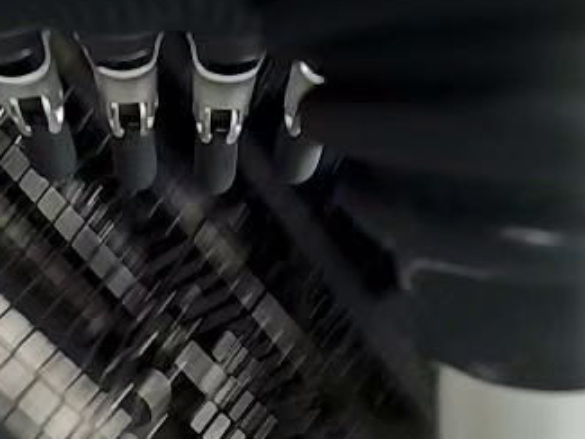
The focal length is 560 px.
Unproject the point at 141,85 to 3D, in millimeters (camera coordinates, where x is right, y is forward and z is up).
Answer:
(-39, 148, 35)

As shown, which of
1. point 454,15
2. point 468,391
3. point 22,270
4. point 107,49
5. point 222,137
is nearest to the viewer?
point 454,15

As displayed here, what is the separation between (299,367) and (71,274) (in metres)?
0.180

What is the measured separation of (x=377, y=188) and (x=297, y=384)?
0.361 meters

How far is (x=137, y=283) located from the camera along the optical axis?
15.27 inches

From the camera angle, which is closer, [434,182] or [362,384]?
[434,182]

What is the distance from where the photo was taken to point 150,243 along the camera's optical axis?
1.232 ft

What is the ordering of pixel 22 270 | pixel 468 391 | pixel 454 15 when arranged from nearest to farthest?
pixel 454 15 < pixel 468 391 < pixel 22 270

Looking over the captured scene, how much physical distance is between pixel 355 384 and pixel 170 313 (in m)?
0.144

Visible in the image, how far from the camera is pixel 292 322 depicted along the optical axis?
0.389 m

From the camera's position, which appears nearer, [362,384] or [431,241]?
[431,241]

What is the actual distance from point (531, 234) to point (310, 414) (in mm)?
385

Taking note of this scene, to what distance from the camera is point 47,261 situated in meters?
0.382

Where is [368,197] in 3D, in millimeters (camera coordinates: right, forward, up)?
(9, 73, 3)

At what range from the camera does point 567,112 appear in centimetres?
5.7

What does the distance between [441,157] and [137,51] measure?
0.290 ft

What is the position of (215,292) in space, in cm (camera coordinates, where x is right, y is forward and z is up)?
(-5.4, 38.7, -5.1)

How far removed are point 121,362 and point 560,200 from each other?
1.303 ft

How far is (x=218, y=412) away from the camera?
0.422 m

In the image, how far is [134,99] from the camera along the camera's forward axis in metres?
0.152

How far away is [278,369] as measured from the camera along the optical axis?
407 mm

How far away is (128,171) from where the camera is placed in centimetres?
17.7

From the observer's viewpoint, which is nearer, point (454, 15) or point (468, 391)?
point (454, 15)
